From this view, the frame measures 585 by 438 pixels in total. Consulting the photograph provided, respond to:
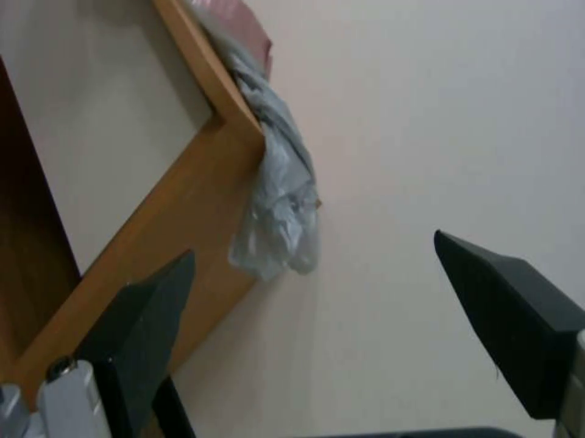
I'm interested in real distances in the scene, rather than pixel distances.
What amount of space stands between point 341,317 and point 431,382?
6.02 inches

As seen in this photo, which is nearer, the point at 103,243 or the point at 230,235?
the point at 103,243

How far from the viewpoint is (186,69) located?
0.722 ft

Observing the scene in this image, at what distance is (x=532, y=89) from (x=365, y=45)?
264mm

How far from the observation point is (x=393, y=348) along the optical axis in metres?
0.47

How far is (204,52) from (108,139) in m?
0.10

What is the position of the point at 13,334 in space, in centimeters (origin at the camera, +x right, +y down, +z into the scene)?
(-35.4, 10.8, 37.3)

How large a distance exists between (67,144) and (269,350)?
0.39 meters

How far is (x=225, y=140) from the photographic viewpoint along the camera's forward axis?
21.8 centimetres

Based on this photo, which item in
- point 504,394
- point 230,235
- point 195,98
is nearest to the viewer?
point 195,98

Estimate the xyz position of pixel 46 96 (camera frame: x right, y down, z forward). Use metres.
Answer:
(-0.223, -0.085, 0.265)

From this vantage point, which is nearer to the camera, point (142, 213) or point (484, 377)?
point (142, 213)

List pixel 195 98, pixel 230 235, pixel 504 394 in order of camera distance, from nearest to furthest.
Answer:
1. pixel 195 98
2. pixel 230 235
3. pixel 504 394

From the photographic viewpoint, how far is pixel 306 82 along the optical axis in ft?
1.83

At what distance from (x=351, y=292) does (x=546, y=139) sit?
13.45 inches

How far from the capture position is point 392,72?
0.51 meters

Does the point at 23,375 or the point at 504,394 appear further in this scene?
the point at 504,394

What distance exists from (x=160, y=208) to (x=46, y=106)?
0.15 m

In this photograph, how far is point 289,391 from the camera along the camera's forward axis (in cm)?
51.4

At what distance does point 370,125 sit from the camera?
516 millimetres

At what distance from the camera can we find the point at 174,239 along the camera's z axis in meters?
0.26

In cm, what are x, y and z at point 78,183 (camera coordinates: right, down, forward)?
(-17.8, -2.4, 24.5)

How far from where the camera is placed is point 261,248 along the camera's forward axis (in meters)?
0.25
